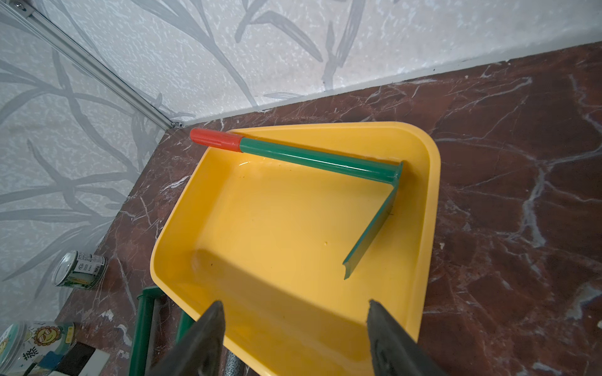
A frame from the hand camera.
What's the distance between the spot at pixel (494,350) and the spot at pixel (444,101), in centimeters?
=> 26.4 centimeters
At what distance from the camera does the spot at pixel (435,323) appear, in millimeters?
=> 195 millimeters
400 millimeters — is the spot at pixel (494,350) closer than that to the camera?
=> Yes
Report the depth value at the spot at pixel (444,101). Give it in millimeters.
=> 287 millimeters
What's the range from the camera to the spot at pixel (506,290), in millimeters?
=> 184 millimeters
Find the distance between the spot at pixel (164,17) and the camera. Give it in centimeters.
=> 41.2 centimeters
